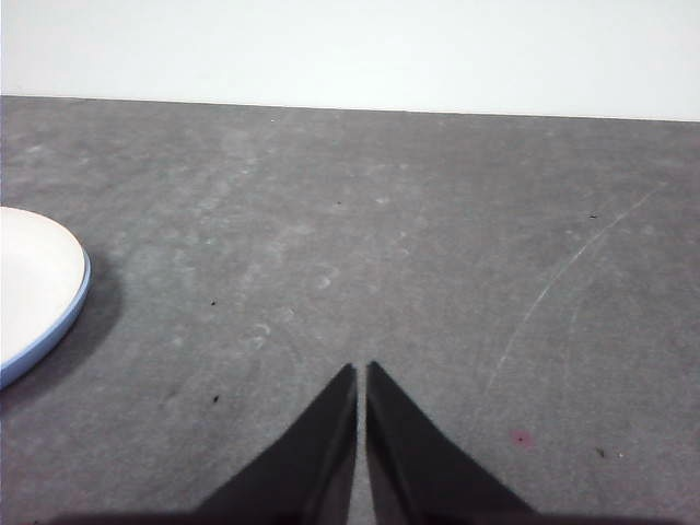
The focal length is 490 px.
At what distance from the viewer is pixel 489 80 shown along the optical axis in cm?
65.0

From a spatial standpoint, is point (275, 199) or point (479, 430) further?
point (275, 199)

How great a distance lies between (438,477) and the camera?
0.241 ft

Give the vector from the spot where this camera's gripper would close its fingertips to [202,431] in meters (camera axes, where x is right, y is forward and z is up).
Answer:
(-0.078, 0.123, -0.055)

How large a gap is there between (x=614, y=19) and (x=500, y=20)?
135mm

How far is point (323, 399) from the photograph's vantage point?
0.10 meters

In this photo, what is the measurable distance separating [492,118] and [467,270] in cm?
36.7

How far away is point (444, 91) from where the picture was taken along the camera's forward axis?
66.4 cm

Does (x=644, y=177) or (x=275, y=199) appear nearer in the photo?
(x=275, y=199)

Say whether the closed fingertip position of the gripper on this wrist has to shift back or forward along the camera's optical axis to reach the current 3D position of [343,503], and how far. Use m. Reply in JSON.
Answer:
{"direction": "back", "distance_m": 0.022}

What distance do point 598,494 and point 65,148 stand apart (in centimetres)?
60.8

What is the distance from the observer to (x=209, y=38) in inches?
25.93

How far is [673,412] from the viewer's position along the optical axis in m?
0.26

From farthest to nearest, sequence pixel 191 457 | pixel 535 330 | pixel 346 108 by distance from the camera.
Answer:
pixel 346 108 > pixel 535 330 > pixel 191 457

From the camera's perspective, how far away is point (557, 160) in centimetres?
54.3

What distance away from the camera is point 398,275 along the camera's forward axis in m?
0.36

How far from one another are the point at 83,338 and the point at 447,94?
537 mm

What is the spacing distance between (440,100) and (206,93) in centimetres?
32.8

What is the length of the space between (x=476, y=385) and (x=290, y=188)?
0.930 ft

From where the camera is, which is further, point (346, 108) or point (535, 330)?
point (346, 108)

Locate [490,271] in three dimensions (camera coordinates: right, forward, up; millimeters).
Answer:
(98, 366, -8)

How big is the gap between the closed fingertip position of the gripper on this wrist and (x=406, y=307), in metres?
0.21

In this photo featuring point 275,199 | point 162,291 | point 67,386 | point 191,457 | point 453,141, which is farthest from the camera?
point 453,141

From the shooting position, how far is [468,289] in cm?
34.8

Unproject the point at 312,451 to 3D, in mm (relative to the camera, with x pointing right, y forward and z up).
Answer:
(-8, 81, -31)

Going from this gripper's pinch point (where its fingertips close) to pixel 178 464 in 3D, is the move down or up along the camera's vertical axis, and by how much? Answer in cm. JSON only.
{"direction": "down", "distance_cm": 6.5}

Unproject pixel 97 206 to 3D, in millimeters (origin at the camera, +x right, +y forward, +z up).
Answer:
(-236, 448, 50)
